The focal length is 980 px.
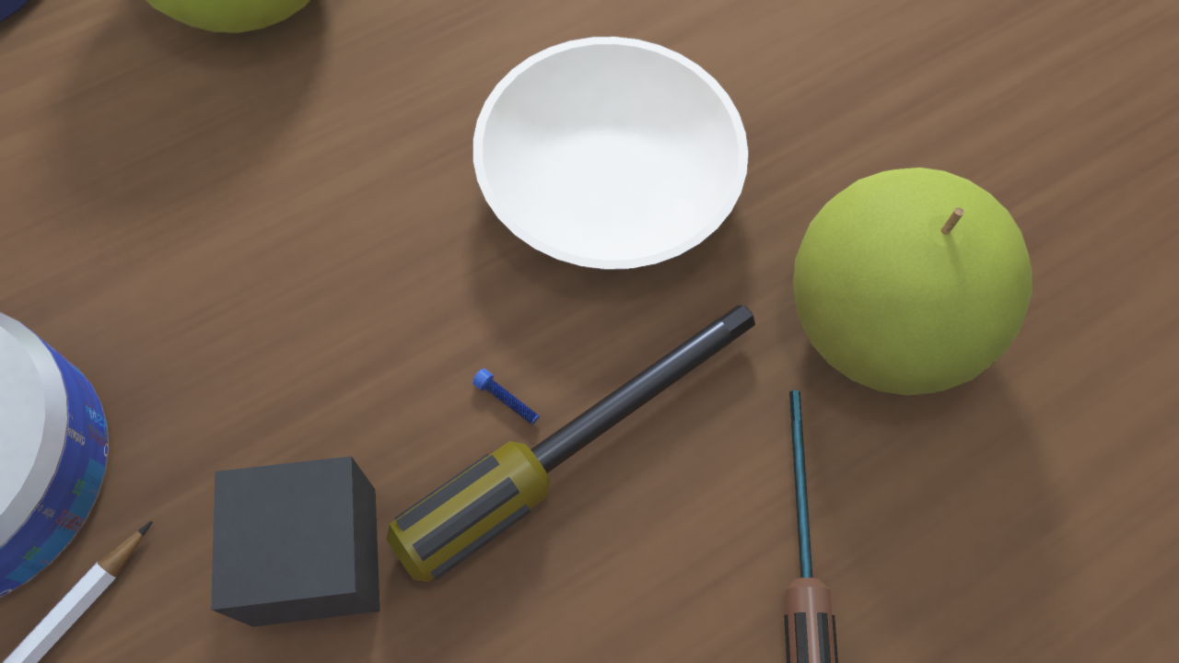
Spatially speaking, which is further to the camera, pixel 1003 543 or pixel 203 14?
pixel 203 14

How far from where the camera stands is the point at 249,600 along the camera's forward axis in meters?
0.25

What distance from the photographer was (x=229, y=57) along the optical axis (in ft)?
1.18

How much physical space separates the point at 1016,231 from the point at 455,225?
0.577 feet

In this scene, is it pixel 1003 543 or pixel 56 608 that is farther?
pixel 1003 543

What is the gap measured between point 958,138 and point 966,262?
0.355 ft

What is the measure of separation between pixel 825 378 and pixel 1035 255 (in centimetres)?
8.9

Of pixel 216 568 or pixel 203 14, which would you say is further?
pixel 203 14

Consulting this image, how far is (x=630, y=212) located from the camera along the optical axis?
0.33 m

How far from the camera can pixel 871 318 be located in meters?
0.27

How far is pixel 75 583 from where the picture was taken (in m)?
0.28

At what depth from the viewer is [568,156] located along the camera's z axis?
13.40 inches

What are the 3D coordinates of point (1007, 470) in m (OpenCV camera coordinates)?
(0.130, 0.043, 0.303)

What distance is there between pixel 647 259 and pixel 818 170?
8.3cm

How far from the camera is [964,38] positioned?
37.0cm

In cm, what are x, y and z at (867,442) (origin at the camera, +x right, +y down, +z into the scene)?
(8.7, 3.5, 30.5)

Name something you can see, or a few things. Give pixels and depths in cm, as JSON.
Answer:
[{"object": "bowl", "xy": [610, 153], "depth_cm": 34.1}, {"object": "screwdriver", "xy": [523, 471], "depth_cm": 27.9}]

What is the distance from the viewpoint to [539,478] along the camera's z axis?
0.918 ft
